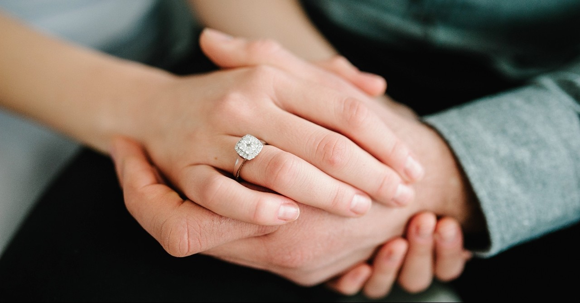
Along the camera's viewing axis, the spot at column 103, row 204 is 268 mm out.
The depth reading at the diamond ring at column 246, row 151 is 213 mm.
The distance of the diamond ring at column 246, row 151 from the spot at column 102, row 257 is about 99 mm.
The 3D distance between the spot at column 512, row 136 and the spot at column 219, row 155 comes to 150 mm.
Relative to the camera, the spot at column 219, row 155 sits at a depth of 225 mm.
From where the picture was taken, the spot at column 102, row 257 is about 244 mm away.
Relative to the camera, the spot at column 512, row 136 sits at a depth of 245 mm.
